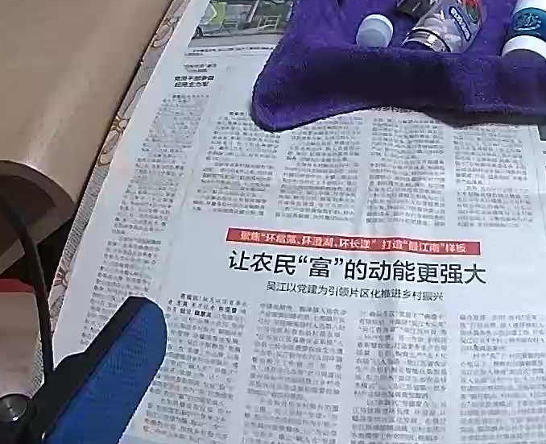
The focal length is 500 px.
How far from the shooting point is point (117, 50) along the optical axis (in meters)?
0.33

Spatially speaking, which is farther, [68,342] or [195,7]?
[195,7]

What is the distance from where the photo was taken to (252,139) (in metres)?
0.30

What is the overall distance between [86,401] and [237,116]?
0.824 ft

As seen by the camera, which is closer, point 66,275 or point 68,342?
point 68,342

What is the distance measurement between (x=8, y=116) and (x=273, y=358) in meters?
0.22

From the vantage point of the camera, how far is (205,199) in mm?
283

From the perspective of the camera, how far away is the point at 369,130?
289 millimetres

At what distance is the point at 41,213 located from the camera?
31.6 cm

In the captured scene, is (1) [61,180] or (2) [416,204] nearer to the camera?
(2) [416,204]

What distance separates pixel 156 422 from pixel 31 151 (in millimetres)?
168

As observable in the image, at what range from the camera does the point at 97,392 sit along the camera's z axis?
8.6 centimetres

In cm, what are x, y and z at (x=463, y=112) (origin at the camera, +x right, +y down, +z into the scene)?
(11.7, -6.7, 28.6)

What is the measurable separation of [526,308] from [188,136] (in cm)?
22.2

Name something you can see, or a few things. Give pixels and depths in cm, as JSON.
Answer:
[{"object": "newspaper-covered tabletop", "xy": [381, 182], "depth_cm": 27.0}]

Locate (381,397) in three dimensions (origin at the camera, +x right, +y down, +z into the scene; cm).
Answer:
(4.6, 8.1, 21.3)

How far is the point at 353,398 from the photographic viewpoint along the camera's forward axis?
0.704 ft

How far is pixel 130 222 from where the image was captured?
28.4 centimetres
